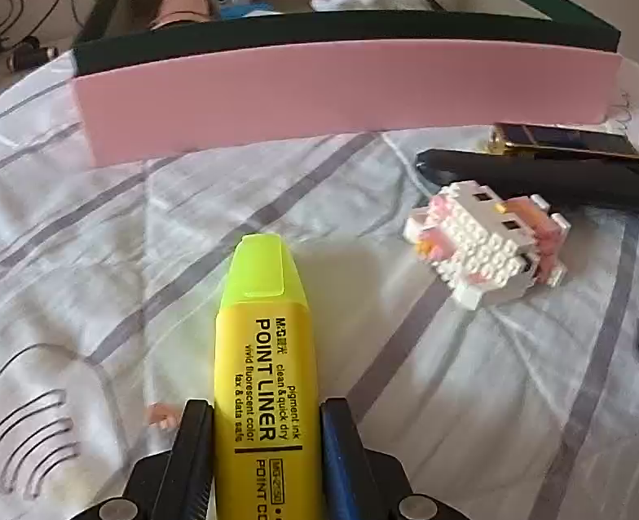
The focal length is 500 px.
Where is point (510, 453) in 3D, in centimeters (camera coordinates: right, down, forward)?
(5.0, 4.8, 11.6)

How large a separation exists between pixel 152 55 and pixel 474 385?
166 millimetres

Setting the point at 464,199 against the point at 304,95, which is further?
the point at 304,95

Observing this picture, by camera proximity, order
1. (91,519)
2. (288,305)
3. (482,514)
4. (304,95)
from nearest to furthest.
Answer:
(91,519) → (482,514) → (288,305) → (304,95)

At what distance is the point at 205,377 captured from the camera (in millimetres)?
129

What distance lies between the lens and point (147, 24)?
31.4 centimetres

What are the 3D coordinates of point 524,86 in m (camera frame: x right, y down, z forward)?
(0.104, -0.087, 0.228)

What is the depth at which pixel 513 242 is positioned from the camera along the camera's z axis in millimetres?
140

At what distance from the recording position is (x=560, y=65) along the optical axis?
0.223 metres

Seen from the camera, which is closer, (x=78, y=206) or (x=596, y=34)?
(x=78, y=206)

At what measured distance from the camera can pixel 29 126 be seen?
228mm

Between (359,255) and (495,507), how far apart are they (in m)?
0.091

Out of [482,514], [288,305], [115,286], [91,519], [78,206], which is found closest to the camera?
[91,519]

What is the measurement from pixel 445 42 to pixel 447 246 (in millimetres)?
107

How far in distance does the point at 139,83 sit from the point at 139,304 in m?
0.096

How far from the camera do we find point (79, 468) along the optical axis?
0.106m

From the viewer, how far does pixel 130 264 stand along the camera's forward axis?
0.520 ft

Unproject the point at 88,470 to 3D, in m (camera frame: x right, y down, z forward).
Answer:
(-0.056, 0.052, 0.106)

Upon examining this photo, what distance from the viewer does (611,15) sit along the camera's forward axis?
144.6cm

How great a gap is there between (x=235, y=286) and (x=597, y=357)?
0.370 feet

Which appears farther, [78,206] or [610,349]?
[78,206]

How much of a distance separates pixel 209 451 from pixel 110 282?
77mm

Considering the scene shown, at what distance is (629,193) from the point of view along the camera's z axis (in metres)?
0.172
